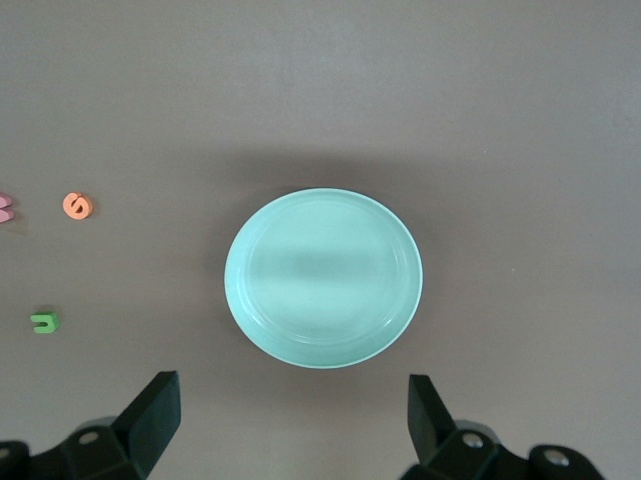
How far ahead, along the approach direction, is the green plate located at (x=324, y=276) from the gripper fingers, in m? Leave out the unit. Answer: 0.249
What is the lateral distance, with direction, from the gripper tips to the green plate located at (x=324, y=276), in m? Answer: 0.014 right
